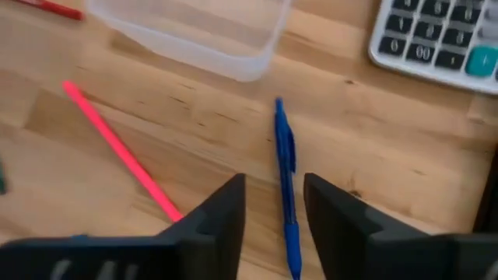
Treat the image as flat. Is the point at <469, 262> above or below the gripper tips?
In the image, the point at <469, 262> is below the gripper tips.
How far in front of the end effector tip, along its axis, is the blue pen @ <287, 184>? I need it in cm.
7.5 cm along the approach axis.
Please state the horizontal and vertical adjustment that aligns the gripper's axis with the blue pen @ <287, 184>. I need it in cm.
The gripper should go 1.5 cm right and 4.5 cm down.
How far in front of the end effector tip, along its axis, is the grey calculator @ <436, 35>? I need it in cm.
11.5 cm along the approach axis.
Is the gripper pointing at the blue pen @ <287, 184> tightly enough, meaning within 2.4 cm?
No.
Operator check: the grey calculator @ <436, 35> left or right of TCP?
Hmm, right.
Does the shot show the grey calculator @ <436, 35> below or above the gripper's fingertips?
In the shot, the grey calculator @ <436, 35> is above the gripper's fingertips.
